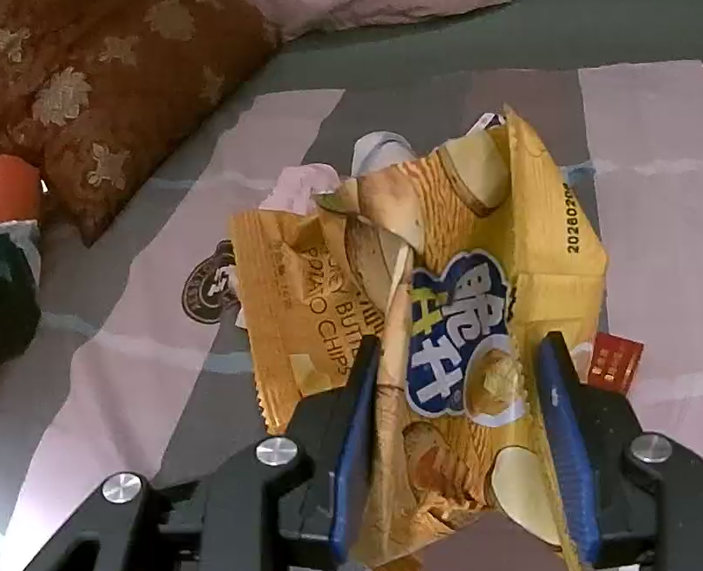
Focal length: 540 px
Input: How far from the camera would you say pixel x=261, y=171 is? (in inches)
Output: About 21 in.
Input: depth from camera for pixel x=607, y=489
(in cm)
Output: About 7 cm.
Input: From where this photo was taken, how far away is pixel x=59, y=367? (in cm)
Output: About 41 cm.
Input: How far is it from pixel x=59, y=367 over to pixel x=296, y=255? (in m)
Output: About 0.36 m.
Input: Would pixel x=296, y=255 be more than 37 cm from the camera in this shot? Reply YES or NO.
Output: NO.
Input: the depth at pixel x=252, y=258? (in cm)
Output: About 17 cm.
